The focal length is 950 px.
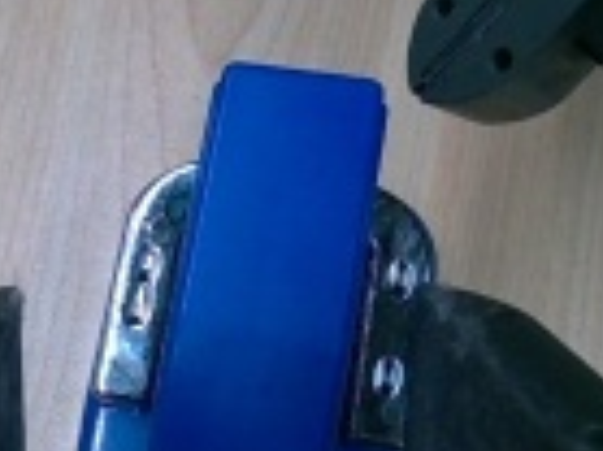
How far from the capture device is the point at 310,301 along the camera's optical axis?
0.124m

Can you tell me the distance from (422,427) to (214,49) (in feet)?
0.388

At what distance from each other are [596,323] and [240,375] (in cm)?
8.7

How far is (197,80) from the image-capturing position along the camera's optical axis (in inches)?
7.75

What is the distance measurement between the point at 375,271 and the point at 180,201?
3.6 cm

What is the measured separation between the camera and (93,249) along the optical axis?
18.2 cm

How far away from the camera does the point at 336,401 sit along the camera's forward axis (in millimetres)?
121

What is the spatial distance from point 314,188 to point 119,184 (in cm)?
6.9

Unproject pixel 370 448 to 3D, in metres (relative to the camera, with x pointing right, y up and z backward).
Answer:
(0.011, -0.037, -0.159)

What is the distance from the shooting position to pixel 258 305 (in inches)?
4.84

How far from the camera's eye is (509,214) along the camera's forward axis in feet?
0.624

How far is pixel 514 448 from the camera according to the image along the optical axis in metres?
0.083

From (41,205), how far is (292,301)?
80mm

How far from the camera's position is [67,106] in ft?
0.632

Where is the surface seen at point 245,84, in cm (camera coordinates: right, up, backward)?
(-0.8, 1.9, -13.4)

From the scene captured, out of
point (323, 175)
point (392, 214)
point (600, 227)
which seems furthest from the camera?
point (600, 227)

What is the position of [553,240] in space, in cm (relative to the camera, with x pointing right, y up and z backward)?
(4.6, -0.3, -18.9)

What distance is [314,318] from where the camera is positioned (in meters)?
0.123

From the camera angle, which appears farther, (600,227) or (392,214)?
(600,227)

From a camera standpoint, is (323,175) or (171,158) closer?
(323,175)

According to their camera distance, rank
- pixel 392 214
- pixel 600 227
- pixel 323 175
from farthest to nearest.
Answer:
pixel 600 227, pixel 392 214, pixel 323 175

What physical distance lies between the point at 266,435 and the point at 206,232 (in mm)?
28
